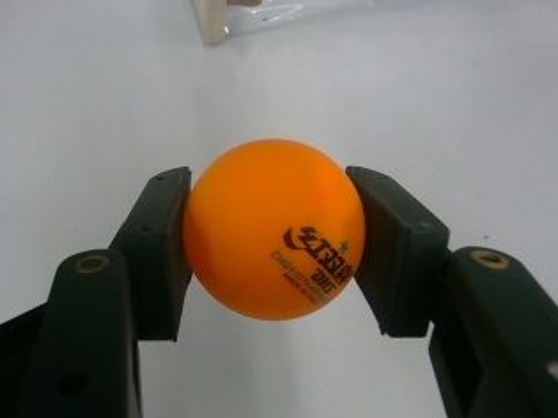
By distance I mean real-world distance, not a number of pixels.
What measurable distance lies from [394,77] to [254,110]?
7.8cm

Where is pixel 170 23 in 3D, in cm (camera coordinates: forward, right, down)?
(21.5, -6.2, -10.6)

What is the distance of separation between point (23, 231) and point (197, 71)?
0.134 metres

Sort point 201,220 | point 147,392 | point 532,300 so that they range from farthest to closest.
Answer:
point 147,392, point 201,220, point 532,300

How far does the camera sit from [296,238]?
84 mm

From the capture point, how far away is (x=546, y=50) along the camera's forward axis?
216 millimetres

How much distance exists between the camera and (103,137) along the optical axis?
0.210 metres

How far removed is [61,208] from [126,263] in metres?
0.165

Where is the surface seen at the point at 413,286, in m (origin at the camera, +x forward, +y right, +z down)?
(0.083, 0.028, 0.016)

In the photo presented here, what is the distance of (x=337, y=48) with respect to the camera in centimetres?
21.5

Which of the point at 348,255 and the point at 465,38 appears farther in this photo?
the point at 465,38

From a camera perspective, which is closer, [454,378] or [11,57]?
[454,378]

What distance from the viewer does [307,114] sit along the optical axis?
0.212 meters

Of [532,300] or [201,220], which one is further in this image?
[201,220]

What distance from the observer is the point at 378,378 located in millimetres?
203

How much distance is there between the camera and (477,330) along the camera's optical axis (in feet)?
0.209

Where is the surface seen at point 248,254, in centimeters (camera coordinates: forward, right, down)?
(8.3, -0.7, 1.0)

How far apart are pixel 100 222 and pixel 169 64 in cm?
9.7

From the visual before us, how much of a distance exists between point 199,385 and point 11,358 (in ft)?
0.506

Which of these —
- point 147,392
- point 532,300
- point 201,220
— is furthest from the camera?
point 147,392

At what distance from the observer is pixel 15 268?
0.668 feet

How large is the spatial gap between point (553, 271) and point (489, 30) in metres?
0.130

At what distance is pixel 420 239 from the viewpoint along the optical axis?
7.9cm
